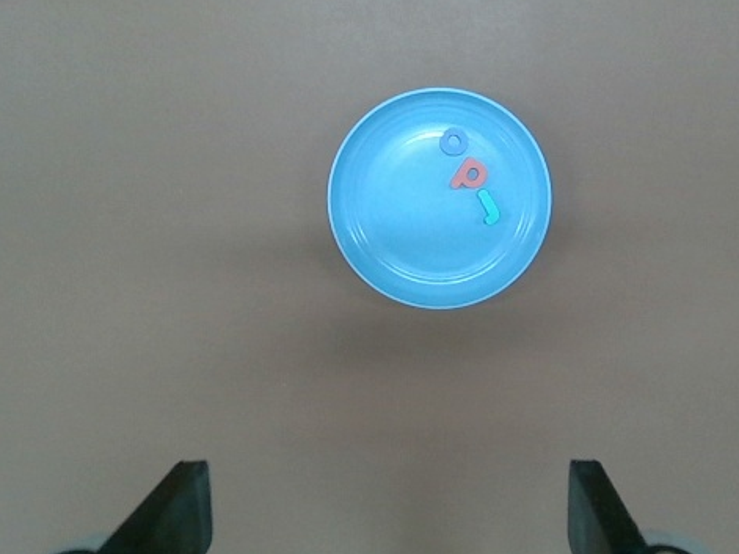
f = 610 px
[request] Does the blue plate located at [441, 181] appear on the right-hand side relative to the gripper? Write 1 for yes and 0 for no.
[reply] 1
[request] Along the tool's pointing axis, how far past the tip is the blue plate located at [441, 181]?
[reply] 39.6 cm more.
